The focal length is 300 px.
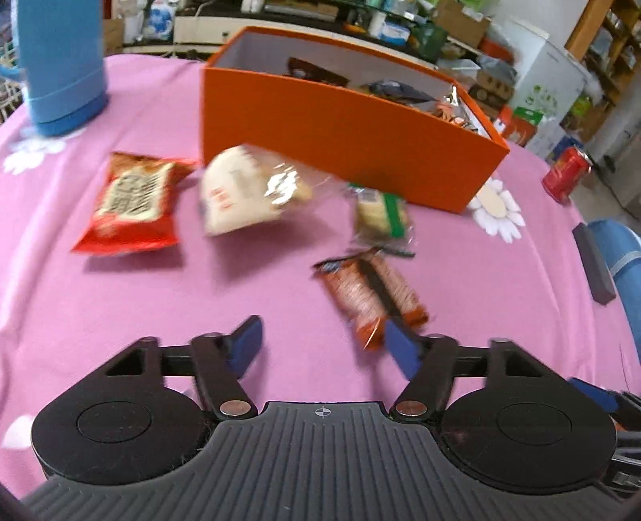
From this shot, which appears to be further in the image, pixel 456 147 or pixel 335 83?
pixel 335 83

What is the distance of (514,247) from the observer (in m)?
0.320

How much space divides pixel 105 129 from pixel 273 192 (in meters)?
0.264

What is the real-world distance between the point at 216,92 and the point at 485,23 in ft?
5.967

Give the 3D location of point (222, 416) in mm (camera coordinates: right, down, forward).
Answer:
(-24, 38, 58)

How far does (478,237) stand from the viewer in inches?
12.16

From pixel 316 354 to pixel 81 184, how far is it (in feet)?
0.886

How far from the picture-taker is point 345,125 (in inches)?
8.94

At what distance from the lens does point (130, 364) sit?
75 millimetres

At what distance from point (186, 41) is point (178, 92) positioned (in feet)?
4.133

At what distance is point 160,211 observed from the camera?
0.617 ft

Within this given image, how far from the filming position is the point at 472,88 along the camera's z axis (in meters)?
1.392

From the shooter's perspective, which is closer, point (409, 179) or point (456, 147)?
point (456, 147)

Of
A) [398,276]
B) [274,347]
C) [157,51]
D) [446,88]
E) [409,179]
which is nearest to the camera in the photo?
[274,347]

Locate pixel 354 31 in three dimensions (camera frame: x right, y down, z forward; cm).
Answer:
(13.6, -110.3, 119.7)

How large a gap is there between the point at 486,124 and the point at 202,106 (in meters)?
0.283

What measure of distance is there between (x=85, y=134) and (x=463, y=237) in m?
0.459

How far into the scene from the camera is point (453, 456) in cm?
4.5

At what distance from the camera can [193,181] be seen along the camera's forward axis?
0.248m

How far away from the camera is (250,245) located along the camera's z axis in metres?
0.227

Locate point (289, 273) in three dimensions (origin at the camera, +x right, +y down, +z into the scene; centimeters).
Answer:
(-2.8, 1.6, 22.2)

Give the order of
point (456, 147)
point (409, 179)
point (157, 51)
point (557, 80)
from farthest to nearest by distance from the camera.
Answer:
point (557, 80)
point (157, 51)
point (409, 179)
point (456, 147)
